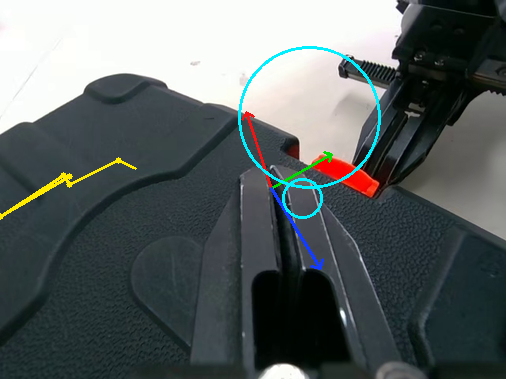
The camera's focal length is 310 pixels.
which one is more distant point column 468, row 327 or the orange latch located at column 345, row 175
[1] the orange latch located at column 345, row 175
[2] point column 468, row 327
1

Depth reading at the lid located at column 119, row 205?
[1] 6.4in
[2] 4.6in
2

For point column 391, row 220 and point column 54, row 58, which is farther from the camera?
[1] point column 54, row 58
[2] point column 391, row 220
1

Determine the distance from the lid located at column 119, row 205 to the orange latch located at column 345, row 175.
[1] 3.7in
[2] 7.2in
1

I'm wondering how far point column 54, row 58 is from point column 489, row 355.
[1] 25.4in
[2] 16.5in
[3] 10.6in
2

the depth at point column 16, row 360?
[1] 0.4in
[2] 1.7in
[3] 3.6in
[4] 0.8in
3

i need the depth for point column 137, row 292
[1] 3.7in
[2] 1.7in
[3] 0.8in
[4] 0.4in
1

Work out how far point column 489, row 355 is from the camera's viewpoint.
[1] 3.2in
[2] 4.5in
1

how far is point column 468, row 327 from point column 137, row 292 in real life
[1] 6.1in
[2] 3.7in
2

